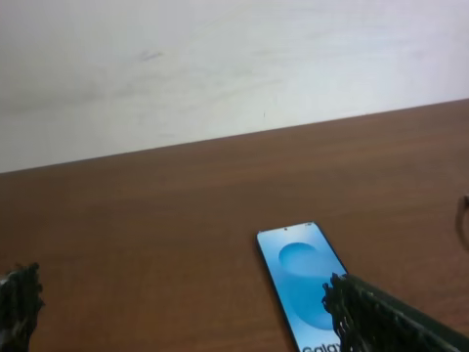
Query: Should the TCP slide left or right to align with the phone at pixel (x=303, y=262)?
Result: right
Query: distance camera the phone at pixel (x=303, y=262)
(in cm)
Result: Close to 33.8 cm.
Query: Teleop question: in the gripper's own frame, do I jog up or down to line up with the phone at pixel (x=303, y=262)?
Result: It's down in the gripper's frame.
